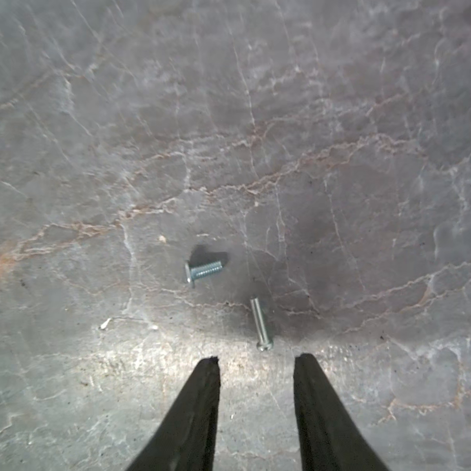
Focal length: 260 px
For alignment with the stubby screw at 208,269, would you move the gripper left or right?

left

The stubby screw at 208,269: how far above or below the gripper axis, as the wrist camera sees it, in centimeters? A rough figure will do. Leave out the unit. Positive means down.

-2

Would the gripper still be short of the stubby screw at 208,269 after advancing 7.1 cm in the direction it points?

no

